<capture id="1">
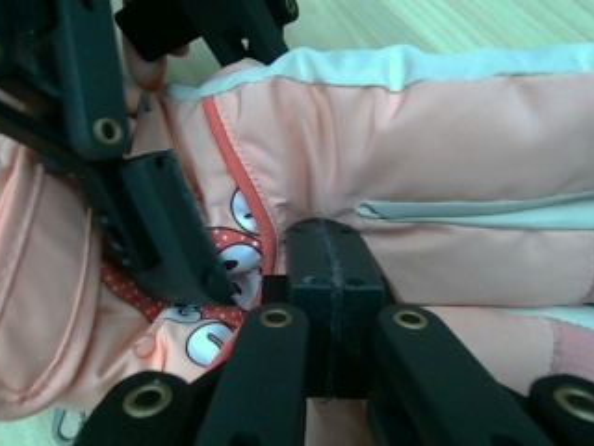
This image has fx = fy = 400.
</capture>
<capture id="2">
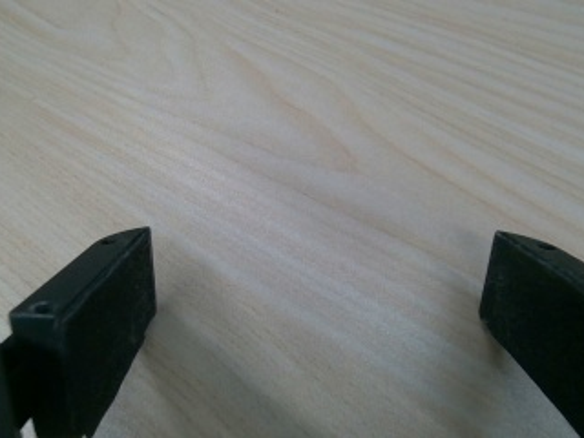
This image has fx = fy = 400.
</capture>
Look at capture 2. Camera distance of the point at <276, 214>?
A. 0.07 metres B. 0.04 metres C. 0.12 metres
C

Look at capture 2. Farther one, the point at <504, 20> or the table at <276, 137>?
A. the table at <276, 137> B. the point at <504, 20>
B

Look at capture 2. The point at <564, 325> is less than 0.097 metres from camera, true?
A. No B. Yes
B

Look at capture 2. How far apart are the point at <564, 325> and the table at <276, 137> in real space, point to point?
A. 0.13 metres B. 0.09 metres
B

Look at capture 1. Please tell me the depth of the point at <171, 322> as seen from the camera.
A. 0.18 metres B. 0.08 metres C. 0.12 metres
C

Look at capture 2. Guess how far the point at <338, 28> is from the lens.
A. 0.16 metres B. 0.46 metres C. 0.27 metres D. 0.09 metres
A

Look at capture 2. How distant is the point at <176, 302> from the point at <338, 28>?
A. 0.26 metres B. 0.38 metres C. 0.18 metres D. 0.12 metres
D

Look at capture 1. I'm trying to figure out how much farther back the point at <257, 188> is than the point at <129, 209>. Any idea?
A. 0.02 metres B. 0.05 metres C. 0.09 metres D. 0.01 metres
A

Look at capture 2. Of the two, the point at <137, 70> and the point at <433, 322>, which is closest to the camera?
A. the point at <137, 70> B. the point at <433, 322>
B

